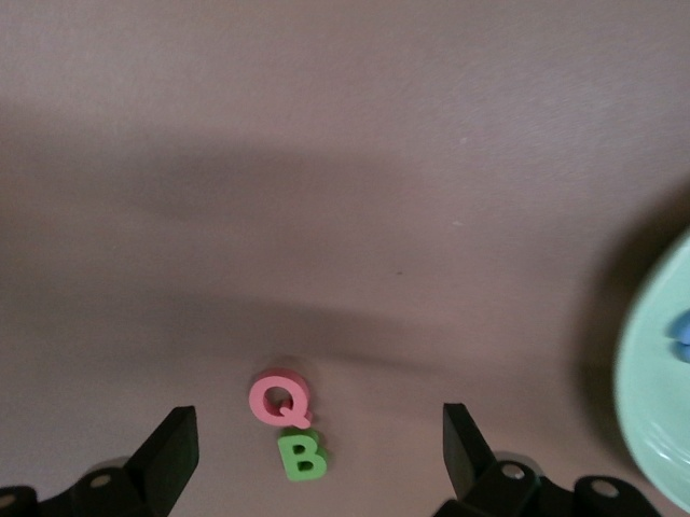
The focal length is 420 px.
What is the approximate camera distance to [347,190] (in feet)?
0.675

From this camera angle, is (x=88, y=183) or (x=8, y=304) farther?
(x=8, y=304)

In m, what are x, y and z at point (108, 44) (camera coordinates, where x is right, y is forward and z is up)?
(-0.114, 0.197, 0.103)

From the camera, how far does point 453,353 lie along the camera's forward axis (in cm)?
22.3

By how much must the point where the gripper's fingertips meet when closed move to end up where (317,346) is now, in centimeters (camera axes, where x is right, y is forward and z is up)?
(-0.6, 6.4, 1.3)

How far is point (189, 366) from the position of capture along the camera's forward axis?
23.8 centimetres

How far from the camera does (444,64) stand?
0.188m

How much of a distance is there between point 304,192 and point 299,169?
0.037 ft

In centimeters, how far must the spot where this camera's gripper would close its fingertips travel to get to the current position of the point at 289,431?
8.9

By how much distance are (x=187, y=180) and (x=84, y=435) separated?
0.578 feet

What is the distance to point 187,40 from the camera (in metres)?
0.194

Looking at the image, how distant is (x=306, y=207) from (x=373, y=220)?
0.112ft

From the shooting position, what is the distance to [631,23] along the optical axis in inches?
7.04

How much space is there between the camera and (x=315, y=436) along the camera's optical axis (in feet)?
0.785

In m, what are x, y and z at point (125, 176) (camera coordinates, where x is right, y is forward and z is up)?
(-0.114, 0.212, 0.043)

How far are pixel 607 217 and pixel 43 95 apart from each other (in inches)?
11.12

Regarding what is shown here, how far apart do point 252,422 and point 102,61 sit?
20.6 cm

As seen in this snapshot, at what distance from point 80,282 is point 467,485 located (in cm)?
22.0

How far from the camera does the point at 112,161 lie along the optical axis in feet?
0.692

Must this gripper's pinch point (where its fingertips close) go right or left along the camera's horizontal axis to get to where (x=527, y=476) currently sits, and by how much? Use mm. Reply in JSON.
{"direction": "right", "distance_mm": 55}

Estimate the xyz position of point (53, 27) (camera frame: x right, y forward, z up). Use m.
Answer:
(-0.140, 0.197, 0.111)

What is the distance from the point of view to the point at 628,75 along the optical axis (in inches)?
7.25

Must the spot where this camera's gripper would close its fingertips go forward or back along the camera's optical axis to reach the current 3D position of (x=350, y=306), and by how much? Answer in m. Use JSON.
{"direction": "forward", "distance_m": 0.057}

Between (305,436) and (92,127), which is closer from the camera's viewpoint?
(92,127)

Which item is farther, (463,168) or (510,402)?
(510,402)
